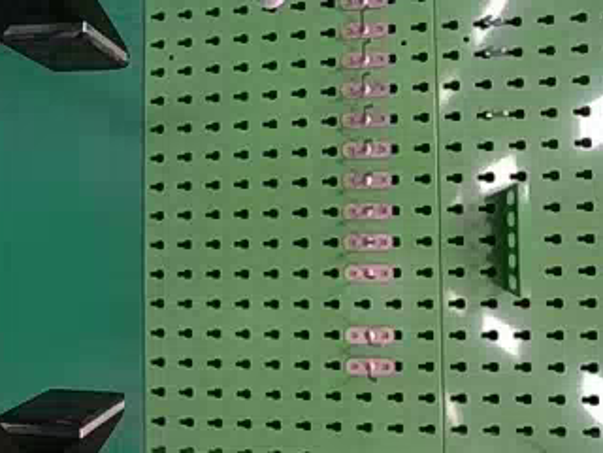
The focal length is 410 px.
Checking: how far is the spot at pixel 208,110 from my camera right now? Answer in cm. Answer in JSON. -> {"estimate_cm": 71.0}
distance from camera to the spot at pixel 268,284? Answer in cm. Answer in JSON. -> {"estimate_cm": 68.3}
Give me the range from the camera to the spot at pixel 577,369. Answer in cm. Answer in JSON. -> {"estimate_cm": 59.6}
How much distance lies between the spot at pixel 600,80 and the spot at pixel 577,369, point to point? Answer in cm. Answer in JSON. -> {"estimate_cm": 45.3}
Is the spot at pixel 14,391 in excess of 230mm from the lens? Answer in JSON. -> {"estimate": true}
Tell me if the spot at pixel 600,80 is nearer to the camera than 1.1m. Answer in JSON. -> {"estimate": true}
